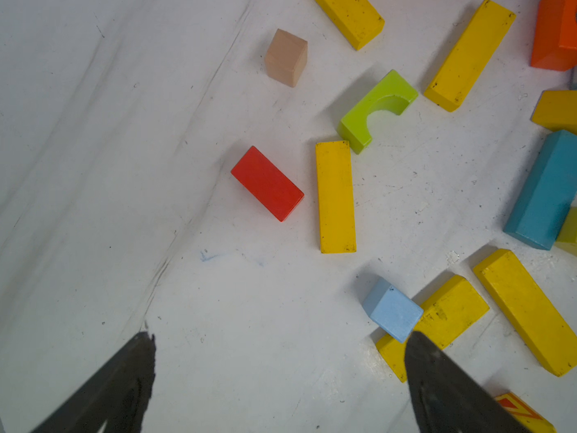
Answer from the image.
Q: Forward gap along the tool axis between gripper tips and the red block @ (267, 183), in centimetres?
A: 14.4 cm
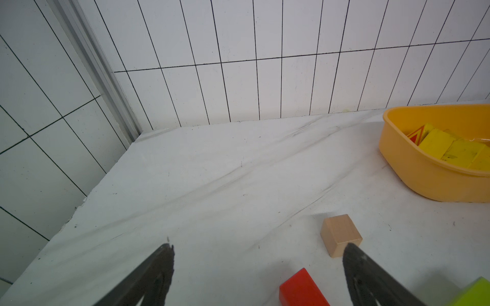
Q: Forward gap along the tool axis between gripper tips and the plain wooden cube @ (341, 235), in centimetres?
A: 6.2 cm
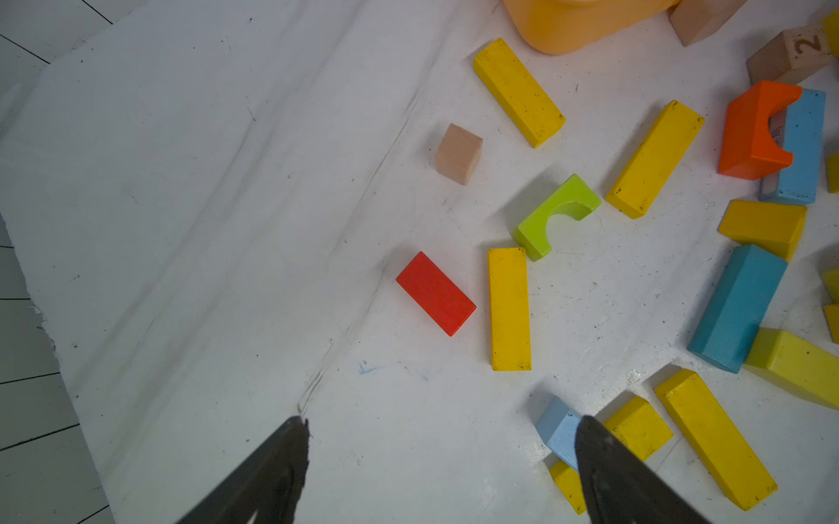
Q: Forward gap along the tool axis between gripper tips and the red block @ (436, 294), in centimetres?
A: 12.6 cm
